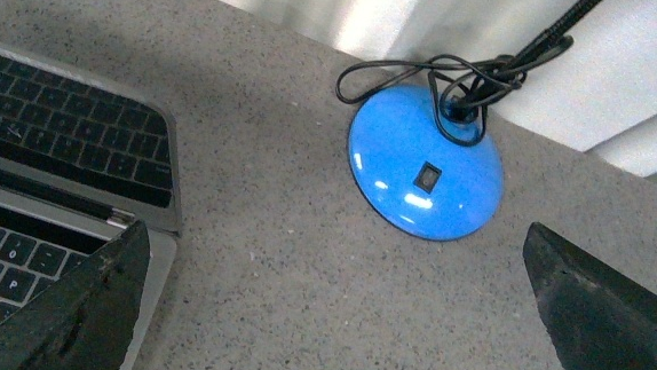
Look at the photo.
Splitting the photo down the middle, which half would be safe to throw away if the laptop at <32, 199> is needed, left or right?
A) right B) left
A
When listing objects in order starting from the image's right edge, does the laptop at <32, 199> come before or after the gripper?
A) before B) after
B
From the camera's perspective, should a hand pushing the blue-based desk lamp at <424, 157> sideways toward the gripper start on its right or left side?
A) right B) left
A
